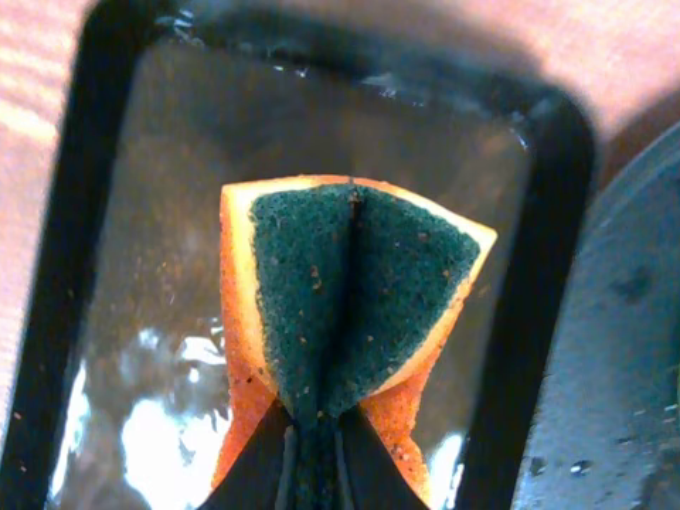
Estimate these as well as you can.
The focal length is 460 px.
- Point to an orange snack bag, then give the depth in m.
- This photo doesn't show any orange snack bag.
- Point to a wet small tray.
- (70, 284)
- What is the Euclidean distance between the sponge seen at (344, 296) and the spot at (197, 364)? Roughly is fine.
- ~0.13 metres
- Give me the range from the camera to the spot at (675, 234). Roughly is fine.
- 0.22 metres.
